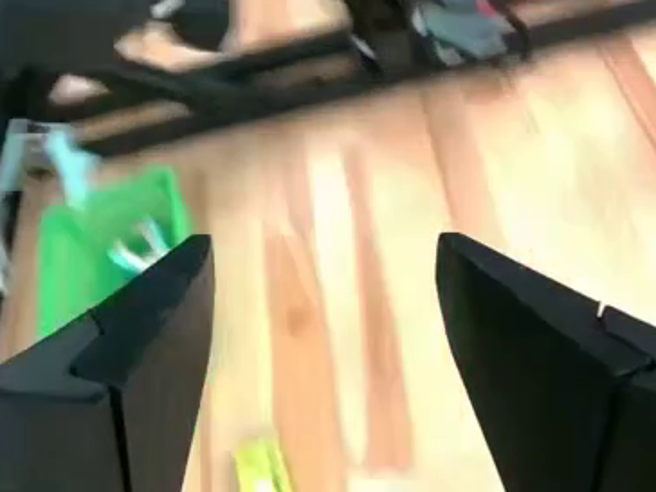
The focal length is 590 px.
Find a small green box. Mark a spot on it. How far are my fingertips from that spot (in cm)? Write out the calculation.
Where the fingertips would meet: at (340, 266), depth ≈ 10.9 cm
Small green box: at (80, 274), depth ≈ 44.3 cm
Forward = object depth - fingertip depth = 44.3 - 10.9 = 33.4 cm
Right of the fingertips ≈ -16.5 cm
Down from the fingertips ≈ 6.4 cm
Total distance = √(forward² + right² + down²) = √(33.4² + (-16.5)² + 6.4²) = 37.8 cm
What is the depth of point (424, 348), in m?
0.38
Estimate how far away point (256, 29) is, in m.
0.56
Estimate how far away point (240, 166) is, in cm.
49.3
